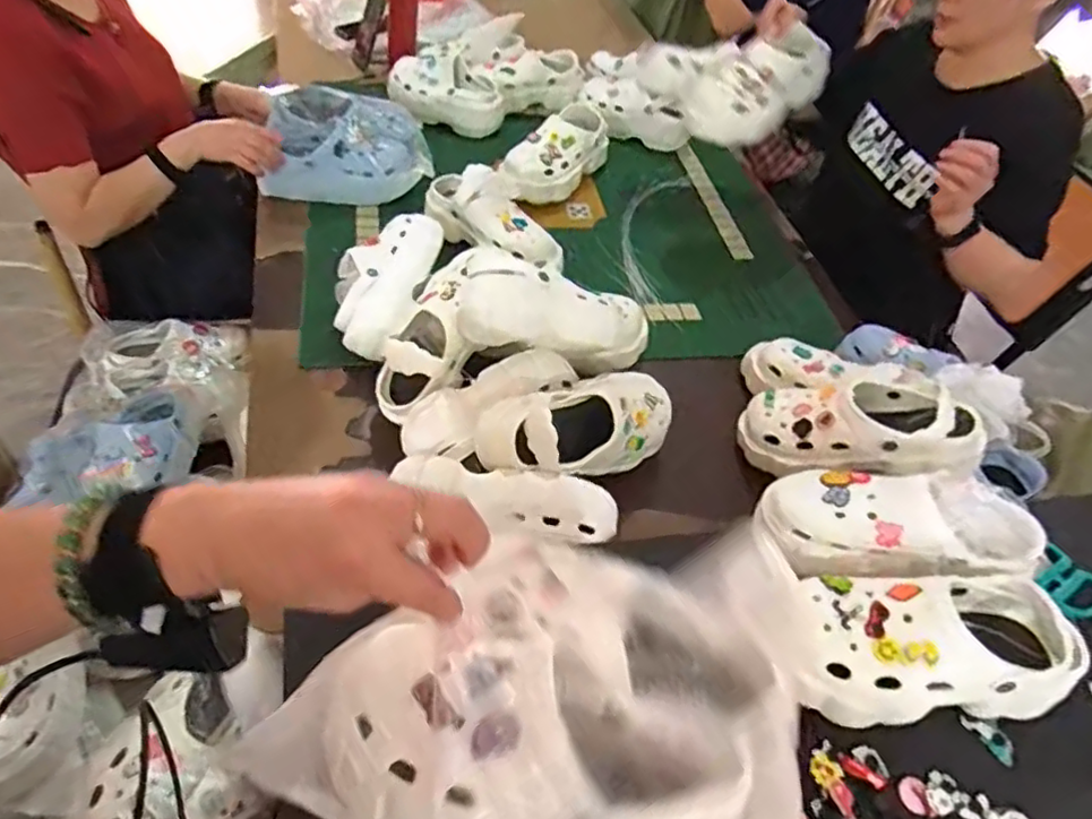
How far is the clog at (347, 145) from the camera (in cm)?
122.6
